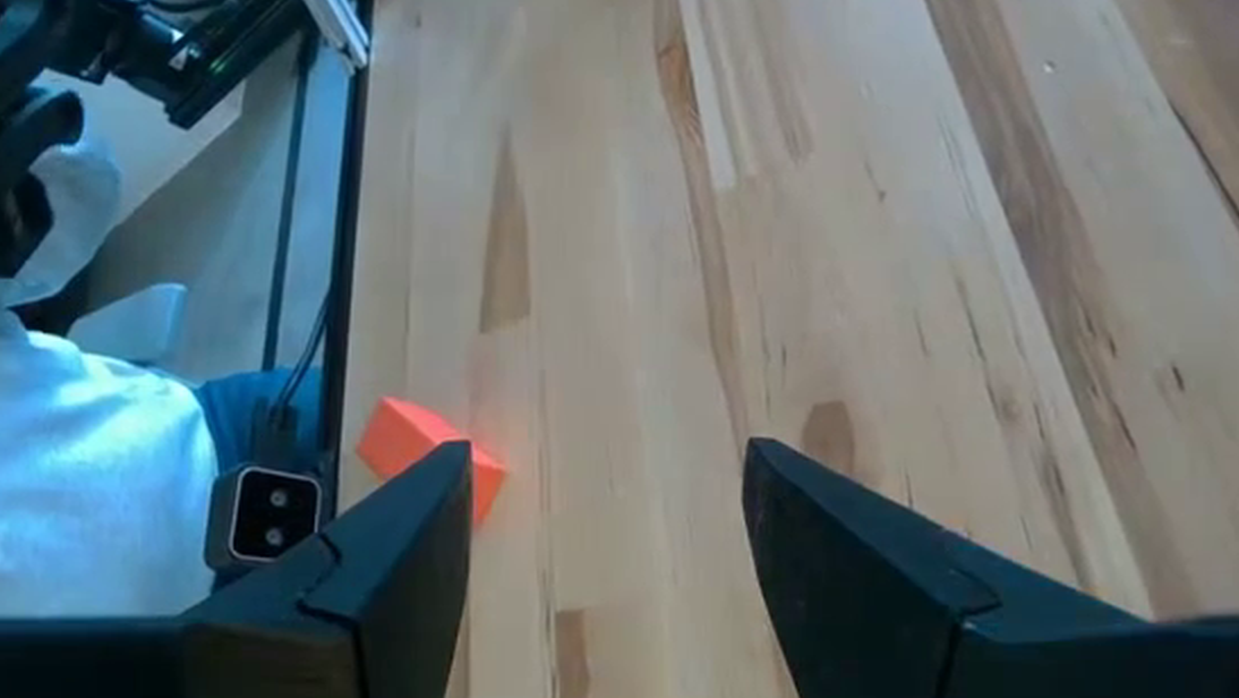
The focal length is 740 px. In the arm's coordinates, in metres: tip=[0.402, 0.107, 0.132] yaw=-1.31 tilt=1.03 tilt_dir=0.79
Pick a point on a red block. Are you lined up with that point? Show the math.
Red block: at (404, 433)
Where the gripper would land if lowered vertically: (905, 582)
Offset right in the image ≈ -0.178 m
Offset up in the image ≈ 0.074 m
Image right, in the arm's axes = (cos(yaw), sin(yaw)) = (cos(-1.31), sin(-1.31)) = (0.258, -0.966)
Image up, in the arm's axes = (-sin(yaw), cos(yaw)) = (0.966, 0.258)
Move = offset right × image right + offset up × image up = -0.178 × (0.258, -0.966) + 0.074 × (0.966, 0.258) = (0.026, 0.191) m
Goal = tip + move = (0.402, 0.107) + (0.026, 0.191) = (0.428, 0.298) m
Distance to move = √(0.026² + 0.191²) = 0.193 m
Lined up (within 0.02 m)? 0.193 ≥ 0.02, so no
